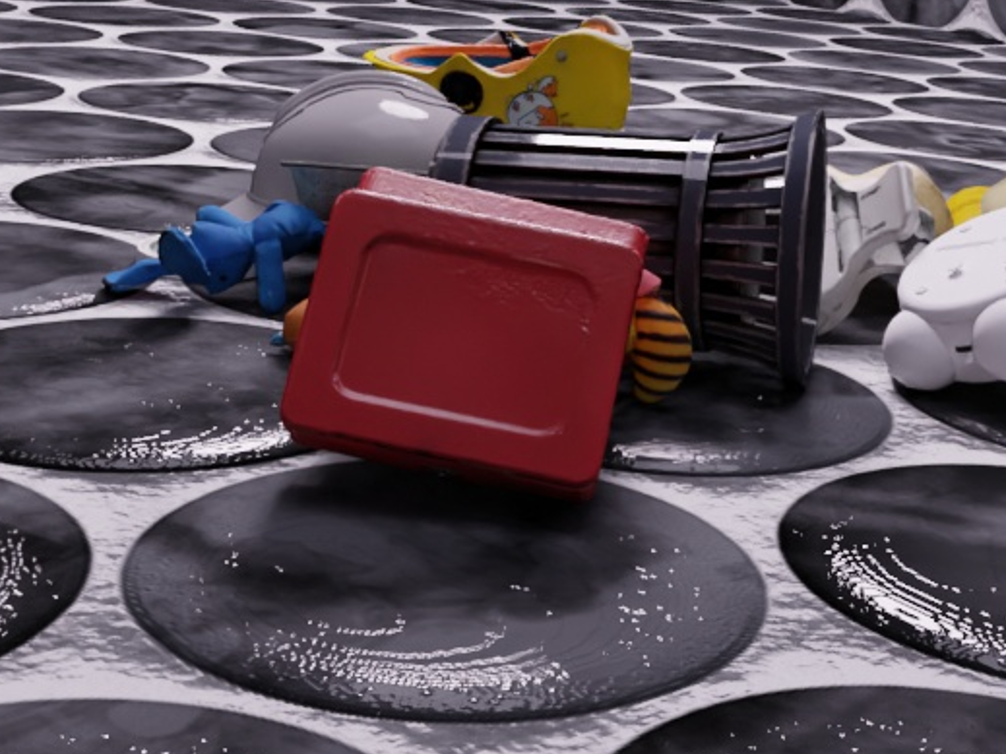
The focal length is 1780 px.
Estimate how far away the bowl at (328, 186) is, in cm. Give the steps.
Edges: (281, 163), (367, 168)
Actual size ≈ 5.9 cm
Size in the image = √((367 - 281)² + (168 - 163)²) = 86 px
Distance from the camera = focal length × actual size / size in the image = 1780 × 5.9 / 86 = 122.1 cm
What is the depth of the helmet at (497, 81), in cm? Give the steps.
Edges: (363, 59), (631, 59)
Actual size ≈ 24.0 cm
Size in the image = 631 - 363 = 268 px
Distance from the camera = focal length × actual size / size in the image = 1780 × 24.0 / 268 = 159.4 cm
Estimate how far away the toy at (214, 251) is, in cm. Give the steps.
Edges: (105, 293), (325, 222)
Actual size ≈ 14.8 cm
Size in the image = √((325 - 105)² + (293 - 222)²) = 231 px
Distance from the camera = focal length × actual size / size in the image = 1780 × 14.8 / 231 = 114.0 cm
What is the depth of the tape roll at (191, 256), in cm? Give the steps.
Edges: (156, 245), (255, 261)
Actual size ≈ 6.9 cm
Size in the image = √((255 - 156)² + (261 - 245)²) = 100 px
Distance from the camera = focal length × actual size / size in the image = 1780 × 6.9 / 100 = 122.8 cm
